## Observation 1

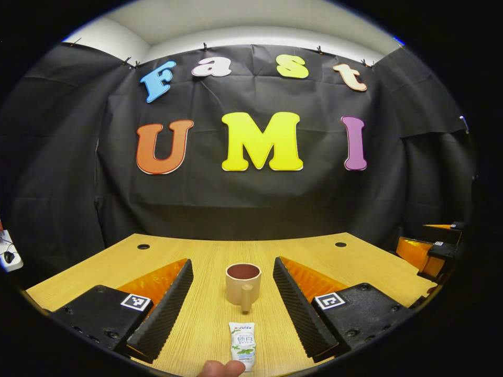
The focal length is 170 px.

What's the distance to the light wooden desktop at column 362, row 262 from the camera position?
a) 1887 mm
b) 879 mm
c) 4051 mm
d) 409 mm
d
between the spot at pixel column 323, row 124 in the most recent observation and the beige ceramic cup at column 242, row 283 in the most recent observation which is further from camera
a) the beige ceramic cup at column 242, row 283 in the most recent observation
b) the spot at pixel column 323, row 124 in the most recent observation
b
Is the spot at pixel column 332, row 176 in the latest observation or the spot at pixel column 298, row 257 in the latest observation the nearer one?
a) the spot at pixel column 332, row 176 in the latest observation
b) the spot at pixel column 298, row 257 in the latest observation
b
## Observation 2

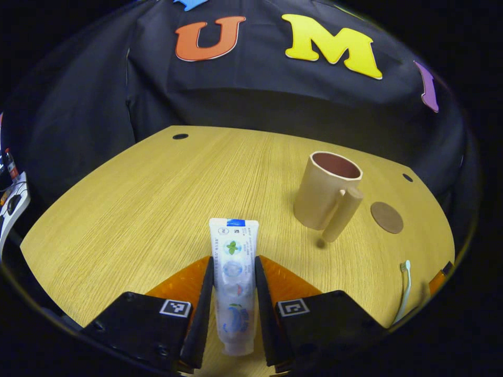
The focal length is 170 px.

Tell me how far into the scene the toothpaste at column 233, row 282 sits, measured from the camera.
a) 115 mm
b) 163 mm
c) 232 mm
a
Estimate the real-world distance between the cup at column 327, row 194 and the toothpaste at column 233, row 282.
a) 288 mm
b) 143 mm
b
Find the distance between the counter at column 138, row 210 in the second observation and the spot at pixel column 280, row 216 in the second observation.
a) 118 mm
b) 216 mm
b
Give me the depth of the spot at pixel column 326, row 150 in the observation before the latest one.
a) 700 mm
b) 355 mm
a
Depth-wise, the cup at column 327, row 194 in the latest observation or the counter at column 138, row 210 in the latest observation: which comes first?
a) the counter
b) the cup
b
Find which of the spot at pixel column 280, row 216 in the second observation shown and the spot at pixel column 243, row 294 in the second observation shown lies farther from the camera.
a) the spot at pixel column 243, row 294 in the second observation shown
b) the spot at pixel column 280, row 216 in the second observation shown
b
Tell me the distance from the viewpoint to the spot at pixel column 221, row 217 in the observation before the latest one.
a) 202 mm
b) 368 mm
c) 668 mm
c
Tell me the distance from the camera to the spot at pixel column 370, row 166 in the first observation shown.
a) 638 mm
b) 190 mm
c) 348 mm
a
